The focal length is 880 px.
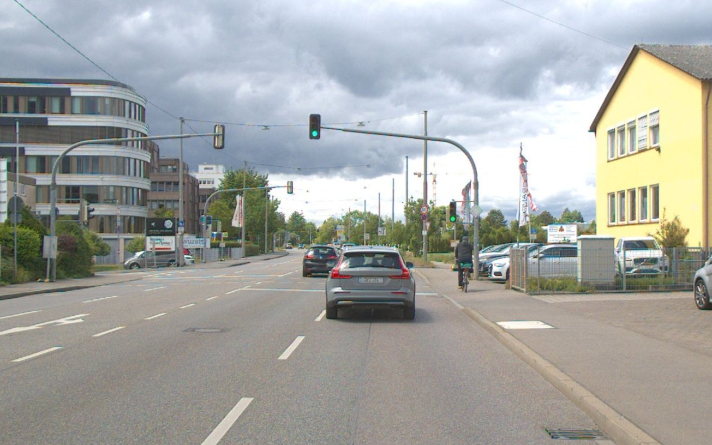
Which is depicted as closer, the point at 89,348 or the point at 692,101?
the point at 89,348

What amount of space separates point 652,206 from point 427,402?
35246mm

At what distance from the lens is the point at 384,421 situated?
25.8ft

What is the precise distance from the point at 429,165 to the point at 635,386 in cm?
5445

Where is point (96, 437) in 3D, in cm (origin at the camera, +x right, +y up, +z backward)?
(-213, -168, -730)

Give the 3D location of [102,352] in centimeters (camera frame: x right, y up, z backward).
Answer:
(-366, -179, -1291)

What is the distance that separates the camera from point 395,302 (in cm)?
1694

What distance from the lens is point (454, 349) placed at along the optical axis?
44.8 feet

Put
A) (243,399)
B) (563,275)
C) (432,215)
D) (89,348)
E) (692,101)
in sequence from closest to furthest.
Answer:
(243,399), (89,348), (563,275), (692,101), (432,215)

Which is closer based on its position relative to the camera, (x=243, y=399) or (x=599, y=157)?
(x=243, y=399)

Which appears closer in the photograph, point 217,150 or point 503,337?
point 503,337

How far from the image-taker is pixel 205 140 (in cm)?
3714

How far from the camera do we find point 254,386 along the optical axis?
32.4 ft

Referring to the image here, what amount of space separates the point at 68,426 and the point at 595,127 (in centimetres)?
4540

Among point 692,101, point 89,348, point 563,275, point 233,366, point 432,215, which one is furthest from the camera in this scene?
point 432,215

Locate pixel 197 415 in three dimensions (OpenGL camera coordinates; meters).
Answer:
(-1.46, -1.70, -8.17)

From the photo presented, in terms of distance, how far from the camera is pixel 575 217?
180ft

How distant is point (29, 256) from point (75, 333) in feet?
68.6

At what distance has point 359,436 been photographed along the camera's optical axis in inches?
288

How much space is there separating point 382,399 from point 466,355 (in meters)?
4.03

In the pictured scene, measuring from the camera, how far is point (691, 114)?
36.9 metres

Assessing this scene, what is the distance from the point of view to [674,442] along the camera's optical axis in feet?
21.3

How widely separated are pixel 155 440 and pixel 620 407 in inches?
162
